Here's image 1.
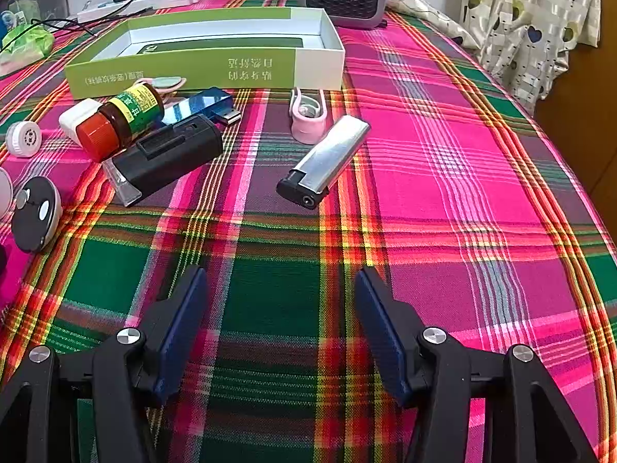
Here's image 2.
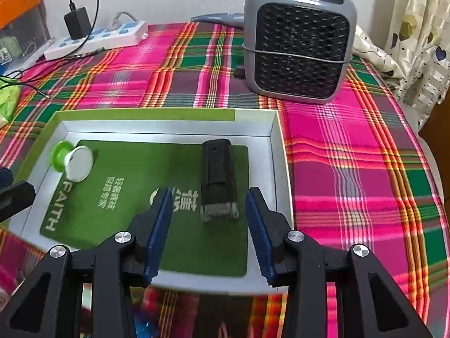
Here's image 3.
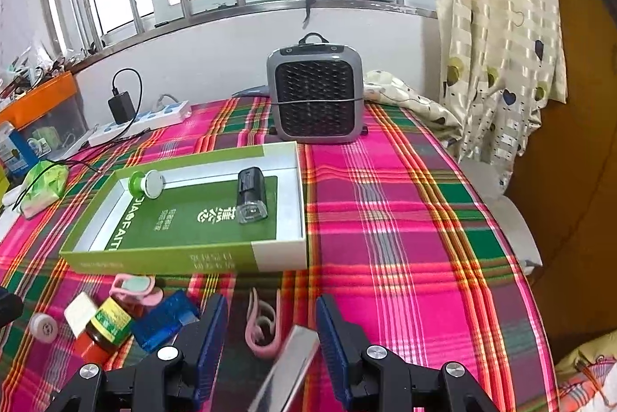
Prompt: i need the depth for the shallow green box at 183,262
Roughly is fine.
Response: Around 20cm.

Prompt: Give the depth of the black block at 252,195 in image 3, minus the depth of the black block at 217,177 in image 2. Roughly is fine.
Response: 8cm.

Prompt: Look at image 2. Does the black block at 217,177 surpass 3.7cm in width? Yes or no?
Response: No.

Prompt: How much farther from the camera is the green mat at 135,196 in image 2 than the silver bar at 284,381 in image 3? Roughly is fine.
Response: 4cm.

